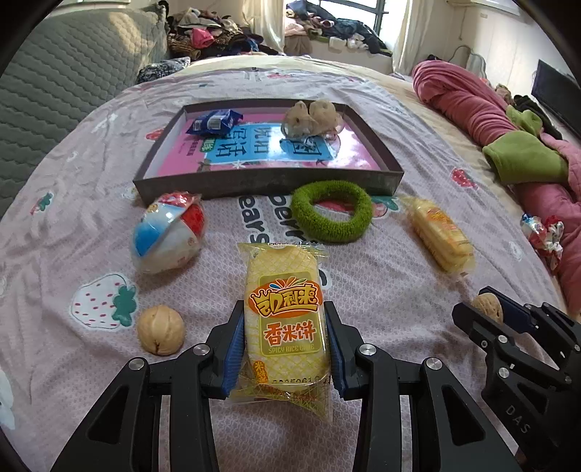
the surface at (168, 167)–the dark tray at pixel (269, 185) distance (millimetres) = 139
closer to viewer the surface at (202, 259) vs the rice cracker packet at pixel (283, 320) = rice cracker packet at pixel (283, 320)
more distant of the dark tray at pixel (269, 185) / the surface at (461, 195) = surface at (461, 195)
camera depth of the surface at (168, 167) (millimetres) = 241
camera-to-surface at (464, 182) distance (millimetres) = 281
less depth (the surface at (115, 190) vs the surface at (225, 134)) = surface at (115, 190)
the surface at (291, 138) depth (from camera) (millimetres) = 286
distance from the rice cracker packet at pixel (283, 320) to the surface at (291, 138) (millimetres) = 264
